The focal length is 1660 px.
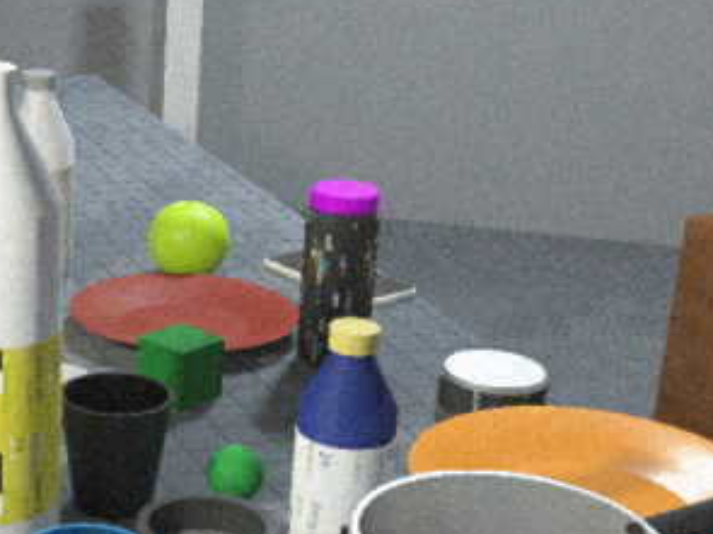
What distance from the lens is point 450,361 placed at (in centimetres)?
132.6

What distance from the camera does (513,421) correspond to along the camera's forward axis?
126.0cm

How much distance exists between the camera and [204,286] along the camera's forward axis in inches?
59.83

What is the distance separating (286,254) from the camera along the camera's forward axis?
1645 millimetres

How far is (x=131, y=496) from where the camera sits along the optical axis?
108.5 centimetres

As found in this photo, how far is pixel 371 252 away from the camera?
1.358 meters

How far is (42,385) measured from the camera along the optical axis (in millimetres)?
974

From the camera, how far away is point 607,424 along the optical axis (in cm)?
126.9

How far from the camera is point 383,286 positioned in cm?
157.5
